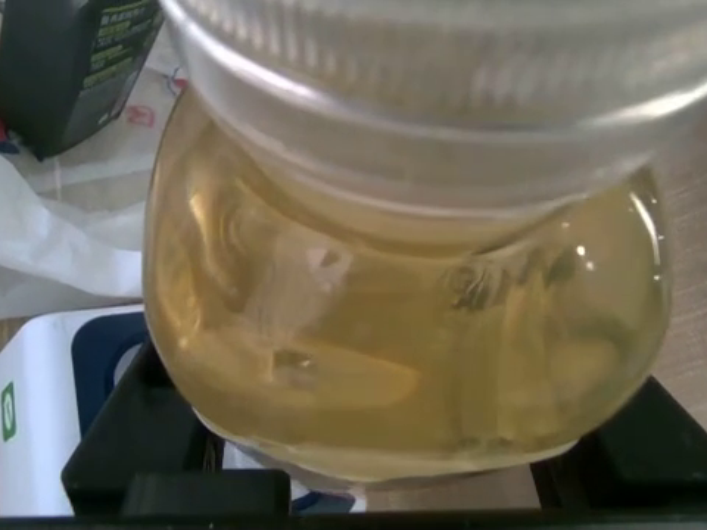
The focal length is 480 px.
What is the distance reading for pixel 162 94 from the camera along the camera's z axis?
0.289m

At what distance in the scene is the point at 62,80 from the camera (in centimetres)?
18.8

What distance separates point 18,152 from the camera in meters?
0.217

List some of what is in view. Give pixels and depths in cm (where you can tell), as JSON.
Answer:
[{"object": "scanner", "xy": [33, 427], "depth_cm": 13.6}, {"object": "jar", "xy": [407, 295]}]

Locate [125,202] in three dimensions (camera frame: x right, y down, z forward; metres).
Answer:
(-0.116, -0.032, 0.239)

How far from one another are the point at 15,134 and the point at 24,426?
0.480ft

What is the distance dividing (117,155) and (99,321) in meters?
0.131

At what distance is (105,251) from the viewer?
17.0cm

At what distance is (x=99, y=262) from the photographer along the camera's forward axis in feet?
0.547

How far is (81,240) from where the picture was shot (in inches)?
6.56

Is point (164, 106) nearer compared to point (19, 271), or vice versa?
point (19, 271)

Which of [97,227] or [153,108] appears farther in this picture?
[153,108]

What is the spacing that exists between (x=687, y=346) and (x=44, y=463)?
1.333 ft

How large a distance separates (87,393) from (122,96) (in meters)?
0.165

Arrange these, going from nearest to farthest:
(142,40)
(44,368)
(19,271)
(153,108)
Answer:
(44,368) → (19,271) → (142,40) → (153,108)

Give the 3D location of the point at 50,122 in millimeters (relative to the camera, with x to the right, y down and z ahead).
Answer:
(-135, -63, 205)

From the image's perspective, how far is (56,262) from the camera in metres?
0.159

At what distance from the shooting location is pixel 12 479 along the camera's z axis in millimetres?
143
